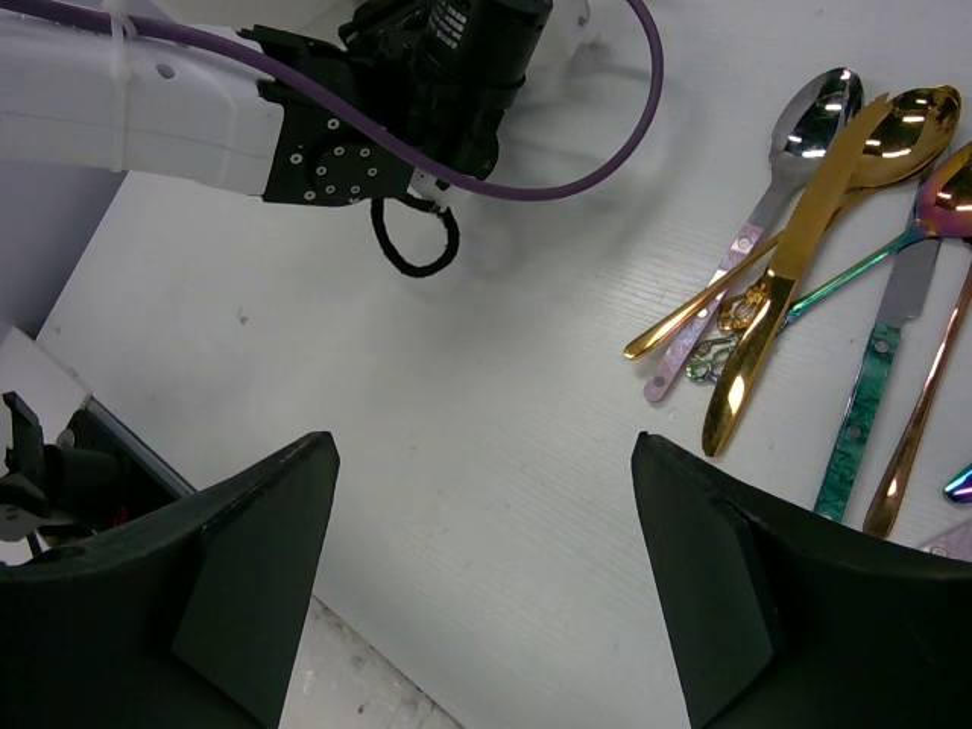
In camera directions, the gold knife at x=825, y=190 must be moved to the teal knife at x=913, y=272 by 36 millimetres right, 47 millimetres down and 17 millimetres back.
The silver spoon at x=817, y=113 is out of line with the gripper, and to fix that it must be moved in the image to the left.
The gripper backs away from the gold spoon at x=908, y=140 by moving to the left.
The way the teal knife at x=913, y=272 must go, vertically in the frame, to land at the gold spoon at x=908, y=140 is up.
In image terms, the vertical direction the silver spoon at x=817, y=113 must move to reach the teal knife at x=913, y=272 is down.
